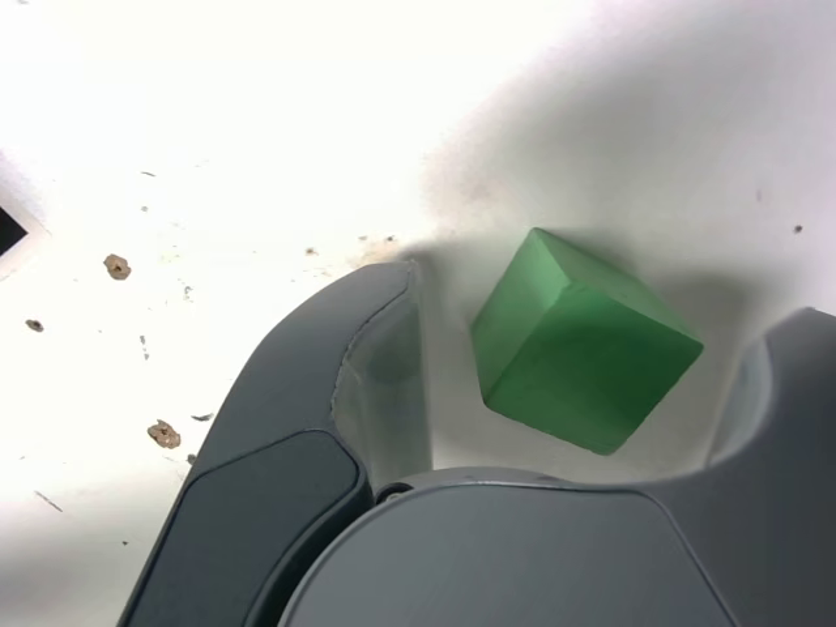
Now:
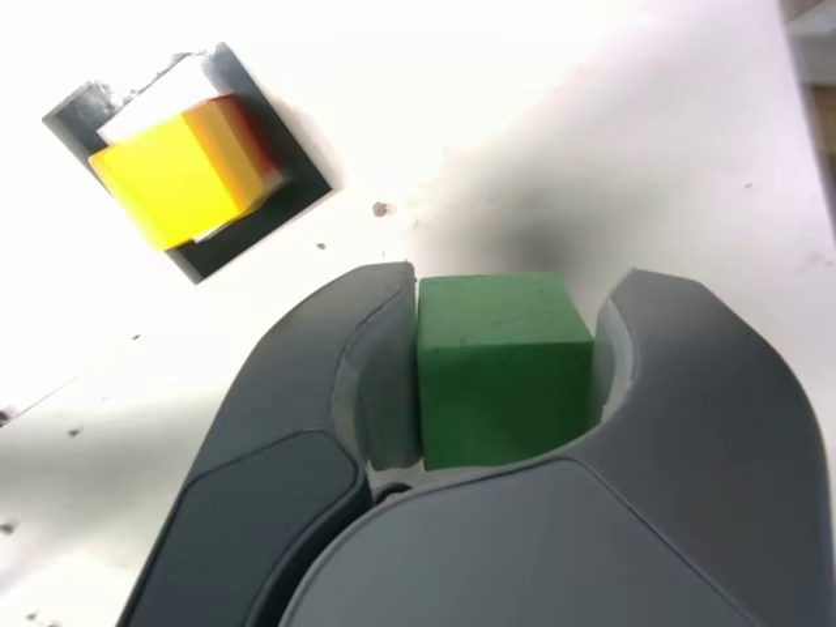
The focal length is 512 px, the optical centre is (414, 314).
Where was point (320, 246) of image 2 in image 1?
[33, 324]
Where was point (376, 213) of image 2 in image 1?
[112, 272]
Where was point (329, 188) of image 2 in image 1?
[24, 233]
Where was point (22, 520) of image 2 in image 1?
out of view
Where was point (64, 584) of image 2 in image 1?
out of view
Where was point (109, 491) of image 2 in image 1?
out of view
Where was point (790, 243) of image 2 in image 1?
out of view
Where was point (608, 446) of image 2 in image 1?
on the gripper
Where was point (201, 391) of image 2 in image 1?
out of view
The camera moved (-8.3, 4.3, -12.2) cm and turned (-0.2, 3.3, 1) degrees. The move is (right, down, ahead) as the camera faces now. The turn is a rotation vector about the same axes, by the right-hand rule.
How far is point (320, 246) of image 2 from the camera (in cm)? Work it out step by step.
Match in image 1: (33, 324)
Lens distortion: small
Corrected for the turn = (33, 324) rotated by (0.2, -3.3, -1) degrees = (-15, 330)
Disparity in x = -15 − 320 = -335 px
Pixels from centre = -15 − 414 = -429 px
Depth = (focal length × move right − pixels from centre × move ahead) ÷ disparity = (512 × (-8.3) − (-429) × (-12.2)) ÷ (-335) = (-4249.6 − 5233.8) ÷ (-335) = -9483.4 ÷ (-335) = 28.3 cm
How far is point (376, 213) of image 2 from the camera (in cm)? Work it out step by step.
Match in image 1: (112, 272)
Lens distortion: small
Corrected for the turn = (112, 272) rotated by (0.2, -3.3, -1) degrees = (70, 274)
Disparity in x = 70 − 376 = -306 px
Pixels from centre = 70 − 414 = -344 px
Depth = (focal length × move right − pixels from centre × move ahead) ÷ disparity = (512 × (-8.3) − (-344) × (-12.2)) ÷ (-306) = (-4249.6 − 4196.8) ÷ (-306) = -8446.4 ÷ (-306) = 27.6 cm
